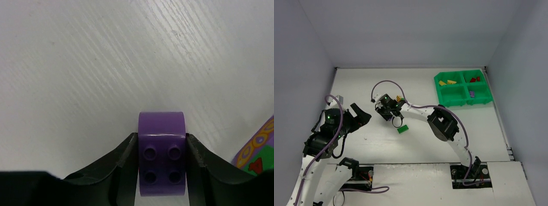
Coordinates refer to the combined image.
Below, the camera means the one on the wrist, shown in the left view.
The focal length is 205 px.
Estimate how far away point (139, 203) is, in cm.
15.6
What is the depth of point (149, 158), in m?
0.128
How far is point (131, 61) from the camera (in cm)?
14.1
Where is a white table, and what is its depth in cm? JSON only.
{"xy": [75, 48], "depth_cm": 13.8}
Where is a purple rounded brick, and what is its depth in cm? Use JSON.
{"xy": [162, 152], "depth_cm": 12.9}
